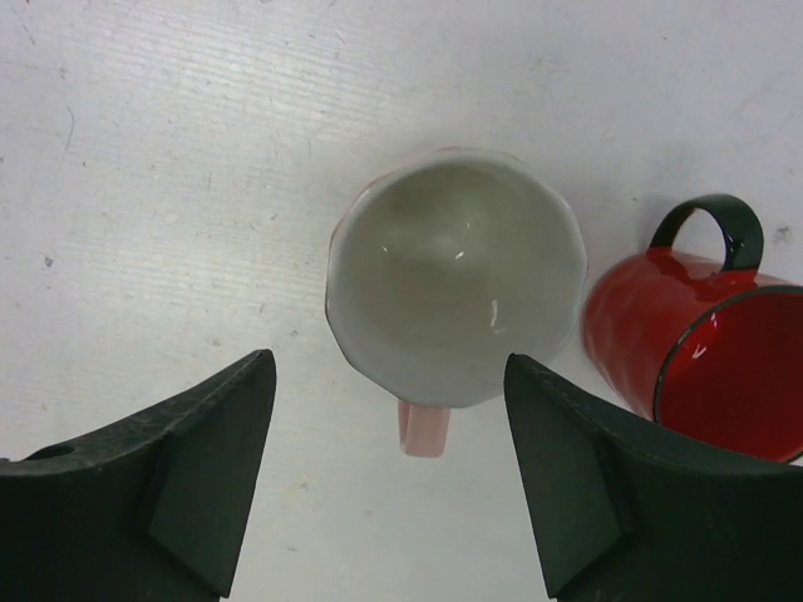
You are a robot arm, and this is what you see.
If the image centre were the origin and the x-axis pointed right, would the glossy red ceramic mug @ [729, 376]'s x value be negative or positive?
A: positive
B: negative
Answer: A
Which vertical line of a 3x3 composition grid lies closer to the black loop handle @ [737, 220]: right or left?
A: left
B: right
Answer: B
